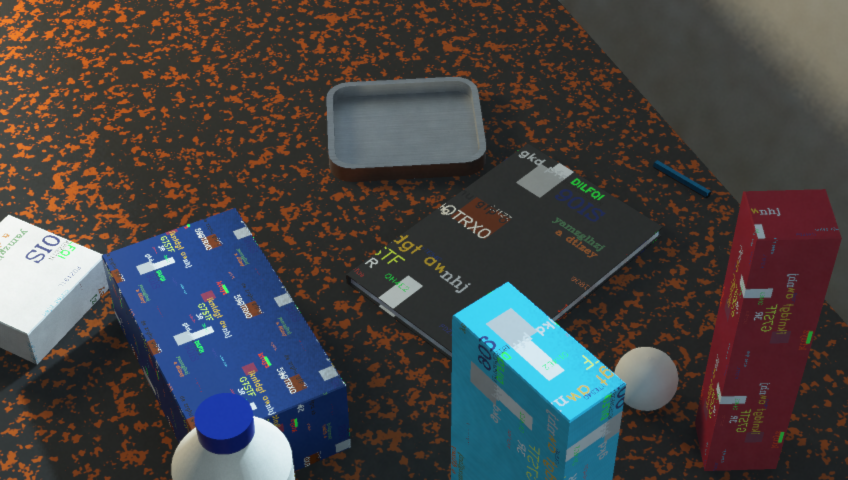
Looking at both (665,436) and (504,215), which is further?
(504,215)

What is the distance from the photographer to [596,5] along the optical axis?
167.1cm

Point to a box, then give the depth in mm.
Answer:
(765, 326), 773 mm

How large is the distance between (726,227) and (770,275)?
27.4 centimetres

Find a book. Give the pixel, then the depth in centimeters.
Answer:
(503, 241), 99.4 centimeters

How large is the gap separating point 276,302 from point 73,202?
233 millimetres

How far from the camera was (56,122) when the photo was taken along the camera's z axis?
110.0cm

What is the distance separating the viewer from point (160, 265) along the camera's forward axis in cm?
90.7

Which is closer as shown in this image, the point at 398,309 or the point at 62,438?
the point at 62,438

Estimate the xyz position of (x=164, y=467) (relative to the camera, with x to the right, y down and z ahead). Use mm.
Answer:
(-159, 139, 874)

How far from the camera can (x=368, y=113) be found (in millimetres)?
1100

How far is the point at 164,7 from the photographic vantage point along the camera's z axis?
120.3cm

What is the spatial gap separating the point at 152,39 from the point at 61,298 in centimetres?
31.6

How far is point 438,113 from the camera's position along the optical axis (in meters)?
1.10

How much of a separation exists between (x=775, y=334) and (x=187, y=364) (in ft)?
1.12

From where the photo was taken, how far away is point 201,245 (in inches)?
36.20

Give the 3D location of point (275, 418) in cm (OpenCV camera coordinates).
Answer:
(-8.6, 10.3, 82.6)

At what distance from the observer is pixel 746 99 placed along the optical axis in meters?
1.43

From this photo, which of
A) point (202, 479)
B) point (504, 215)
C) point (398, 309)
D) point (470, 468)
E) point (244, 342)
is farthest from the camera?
point (504, 215)
